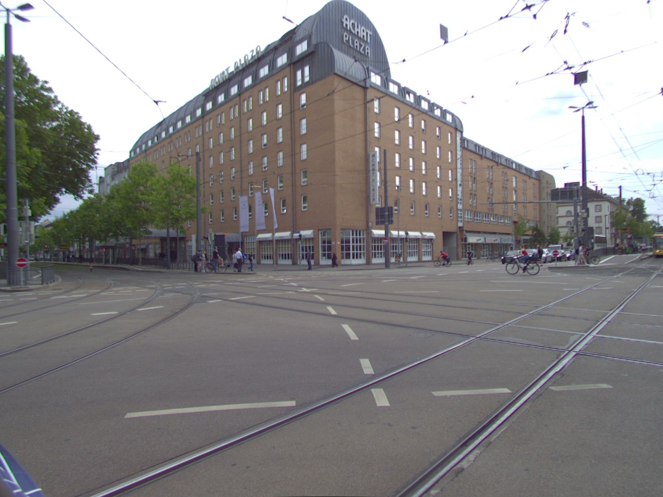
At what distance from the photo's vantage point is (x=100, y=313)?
1075cm

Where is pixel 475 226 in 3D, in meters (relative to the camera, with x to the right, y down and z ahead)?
(24.03, -3.63, 69.05)

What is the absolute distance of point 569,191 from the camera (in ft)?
115

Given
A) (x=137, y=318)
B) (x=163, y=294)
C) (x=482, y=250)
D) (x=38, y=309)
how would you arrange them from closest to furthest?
1. (x=137, y=318)
2. (x=38, y=309)
3. (x=163, y=294)
4. (x=482, y=250)

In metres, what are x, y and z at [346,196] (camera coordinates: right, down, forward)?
(1.53, -5.30, 43.21)

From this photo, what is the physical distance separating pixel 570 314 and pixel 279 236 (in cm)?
4101

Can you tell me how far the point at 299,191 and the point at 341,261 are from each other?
9.13m

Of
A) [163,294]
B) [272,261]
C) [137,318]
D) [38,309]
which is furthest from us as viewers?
[272,261]

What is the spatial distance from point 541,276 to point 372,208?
1053 inches

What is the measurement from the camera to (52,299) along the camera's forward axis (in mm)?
14782

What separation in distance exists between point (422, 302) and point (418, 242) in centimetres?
4396

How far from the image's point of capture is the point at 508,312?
942 centimetres

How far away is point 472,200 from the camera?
68.4m

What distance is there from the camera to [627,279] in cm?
1835

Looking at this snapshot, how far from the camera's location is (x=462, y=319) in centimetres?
862

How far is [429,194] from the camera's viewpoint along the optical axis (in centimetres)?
5704

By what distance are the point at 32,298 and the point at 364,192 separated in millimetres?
34758

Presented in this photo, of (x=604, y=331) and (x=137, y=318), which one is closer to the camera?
(x=604, y=331)

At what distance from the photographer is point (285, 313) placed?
9990 millimetres

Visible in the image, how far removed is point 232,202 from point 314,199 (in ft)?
58.1

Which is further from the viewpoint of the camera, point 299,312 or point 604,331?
point 299,312

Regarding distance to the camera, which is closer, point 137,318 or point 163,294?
point 137,318

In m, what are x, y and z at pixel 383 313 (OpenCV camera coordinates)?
(1.25, 1.51, 9.85)
